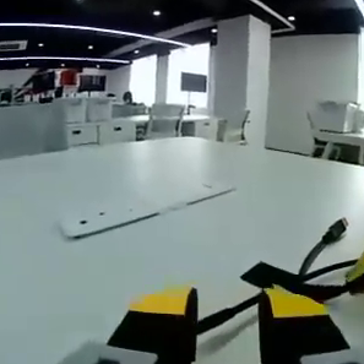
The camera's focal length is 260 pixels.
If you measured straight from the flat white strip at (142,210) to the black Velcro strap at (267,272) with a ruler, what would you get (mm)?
194 mm.
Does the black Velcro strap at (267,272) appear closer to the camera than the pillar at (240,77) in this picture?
Yes.
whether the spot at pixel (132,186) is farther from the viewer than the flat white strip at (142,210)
Yes.
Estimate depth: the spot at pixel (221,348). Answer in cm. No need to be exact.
14 cm.
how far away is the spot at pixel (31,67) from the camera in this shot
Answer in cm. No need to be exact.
535 cm.
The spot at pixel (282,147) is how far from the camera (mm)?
5070 mm.
